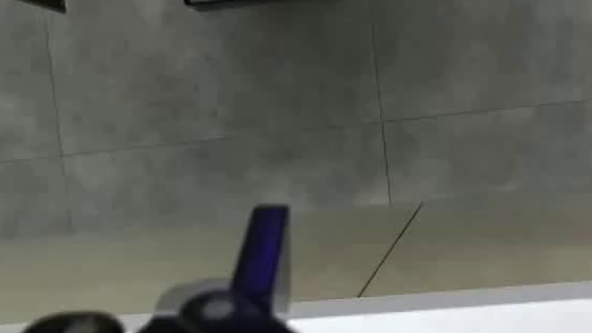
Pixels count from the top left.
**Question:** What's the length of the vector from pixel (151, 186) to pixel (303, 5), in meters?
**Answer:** Looks like 0.445 m.

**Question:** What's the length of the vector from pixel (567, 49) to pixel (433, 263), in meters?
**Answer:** Looks like 0.804 m.

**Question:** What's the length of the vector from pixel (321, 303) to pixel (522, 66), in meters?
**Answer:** Looks like 0.937 m.

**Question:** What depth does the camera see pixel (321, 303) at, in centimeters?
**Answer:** About 50.3 cm from the camera.

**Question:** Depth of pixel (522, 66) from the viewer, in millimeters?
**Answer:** It's about 1320 mm away.

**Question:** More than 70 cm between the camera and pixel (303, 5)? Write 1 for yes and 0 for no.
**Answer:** 1

